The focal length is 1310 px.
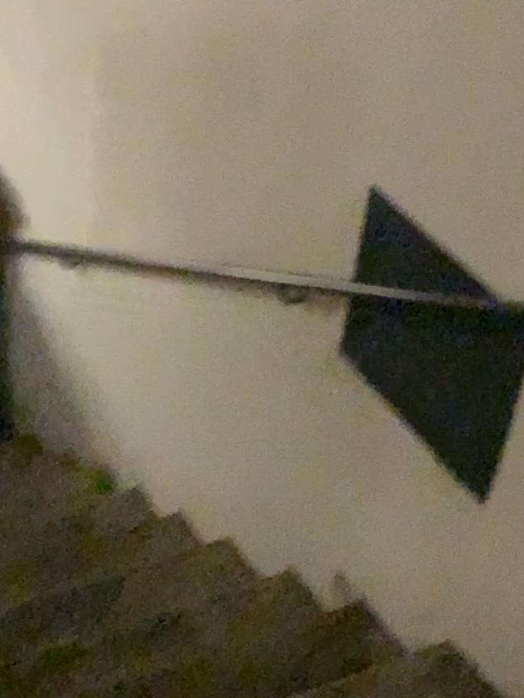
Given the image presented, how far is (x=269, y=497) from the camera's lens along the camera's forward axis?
364cm

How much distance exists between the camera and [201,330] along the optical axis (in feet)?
12.7

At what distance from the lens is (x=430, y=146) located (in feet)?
8.77

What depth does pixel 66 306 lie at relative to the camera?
15.7ft

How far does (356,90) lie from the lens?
2864mm

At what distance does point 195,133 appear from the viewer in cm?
360

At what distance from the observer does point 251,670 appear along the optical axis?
3.00 m

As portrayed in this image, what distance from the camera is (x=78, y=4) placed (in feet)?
13.5

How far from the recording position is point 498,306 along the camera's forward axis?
2.59 meters
